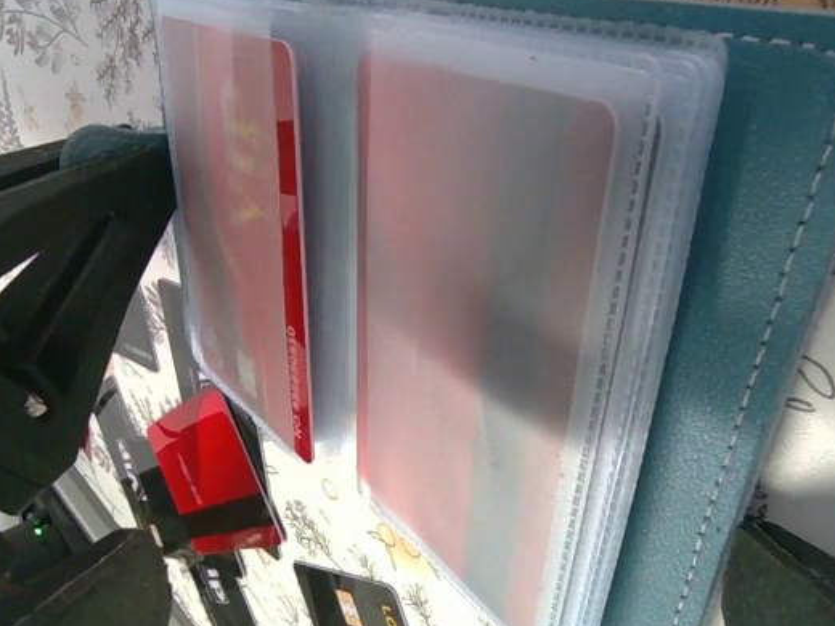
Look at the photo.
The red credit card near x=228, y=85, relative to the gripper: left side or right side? Hmm, left.
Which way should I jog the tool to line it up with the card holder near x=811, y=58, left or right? Right, that's it.
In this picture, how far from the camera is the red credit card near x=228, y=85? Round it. 13cm.
